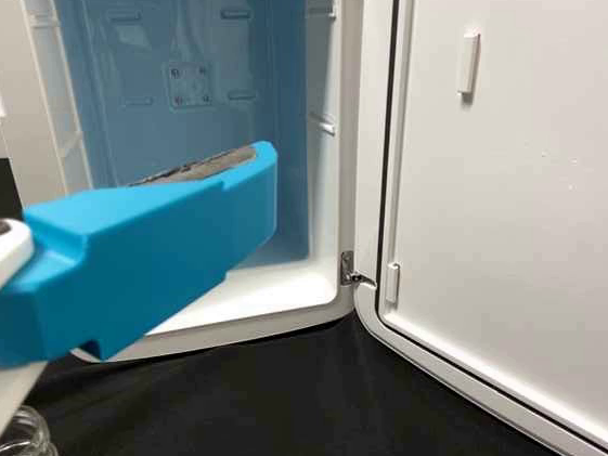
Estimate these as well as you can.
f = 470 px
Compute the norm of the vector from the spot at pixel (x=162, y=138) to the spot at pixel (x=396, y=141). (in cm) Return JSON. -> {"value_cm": 30.5}
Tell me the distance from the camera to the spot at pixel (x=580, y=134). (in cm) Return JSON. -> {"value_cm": 25.9}
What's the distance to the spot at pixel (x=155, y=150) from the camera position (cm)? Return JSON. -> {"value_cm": 54.5}
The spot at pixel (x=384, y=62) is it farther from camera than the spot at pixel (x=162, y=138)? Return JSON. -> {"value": false}
